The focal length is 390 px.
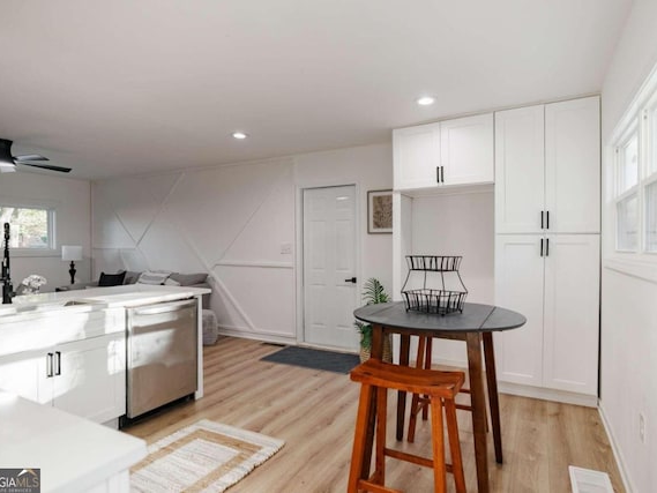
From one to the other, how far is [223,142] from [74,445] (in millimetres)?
4167

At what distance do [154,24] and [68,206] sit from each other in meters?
6.11

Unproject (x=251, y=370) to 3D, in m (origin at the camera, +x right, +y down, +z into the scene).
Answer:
(-0.80, 1.28, 4.11)

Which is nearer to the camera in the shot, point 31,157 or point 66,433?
point 66,433

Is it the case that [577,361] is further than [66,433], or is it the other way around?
[577,361]

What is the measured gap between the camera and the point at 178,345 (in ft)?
10.1

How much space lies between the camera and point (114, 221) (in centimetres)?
704

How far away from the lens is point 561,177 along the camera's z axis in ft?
10.2

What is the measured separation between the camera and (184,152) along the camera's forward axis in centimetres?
506

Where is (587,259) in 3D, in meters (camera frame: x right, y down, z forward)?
(2.01, 0.10, 3.03)

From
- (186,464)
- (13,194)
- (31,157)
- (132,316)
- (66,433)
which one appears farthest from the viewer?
(13,194)

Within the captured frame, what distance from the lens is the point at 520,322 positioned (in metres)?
1.96

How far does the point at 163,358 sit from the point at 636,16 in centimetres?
352

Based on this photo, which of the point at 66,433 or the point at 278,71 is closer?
the point at 66,433

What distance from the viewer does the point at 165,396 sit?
2.99 meters

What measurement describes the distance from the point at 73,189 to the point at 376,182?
566cm

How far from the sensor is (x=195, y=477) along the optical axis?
2.19 meters

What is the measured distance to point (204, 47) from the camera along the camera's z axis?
2343 mm

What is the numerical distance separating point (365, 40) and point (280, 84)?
0.84m

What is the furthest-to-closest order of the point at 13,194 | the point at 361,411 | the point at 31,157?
1. the point at 13,194
2. the point at 31,157
3. the point at 361,411

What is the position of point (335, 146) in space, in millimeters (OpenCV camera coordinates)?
(85, -1185, 4656)

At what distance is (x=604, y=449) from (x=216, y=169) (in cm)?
534

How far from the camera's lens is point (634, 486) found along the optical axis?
1891mm
